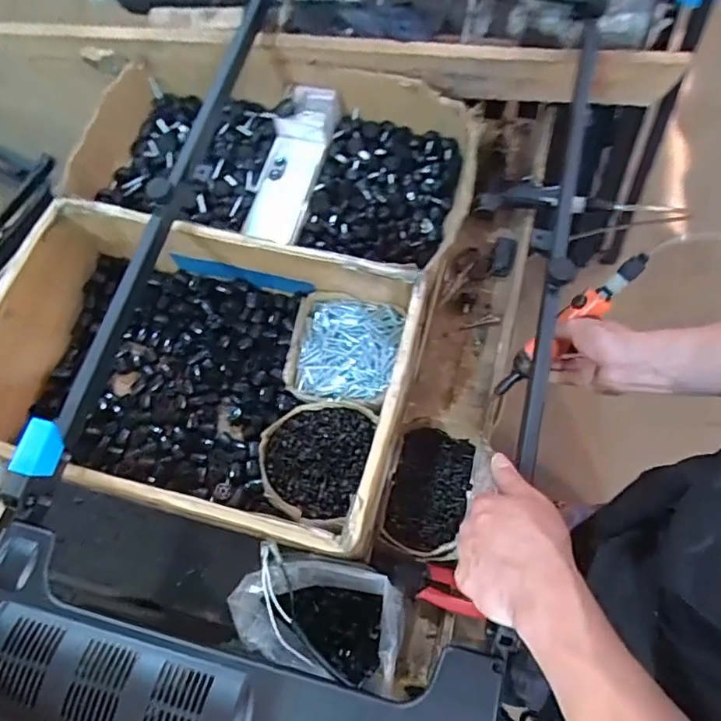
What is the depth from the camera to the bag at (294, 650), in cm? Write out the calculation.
Opposite edges: (230, 594), (400, 647)
Actual size parallel to the image plane: about 19.8 cm
Size in the image = sqrt((400 - 230)^2 + (647 - 594)^2) = 178 px
Focal length: about 560 px
Distance from the camera = focal length * actual size / size in the image = 560 * 19.8 / 178 = 62.3 cm
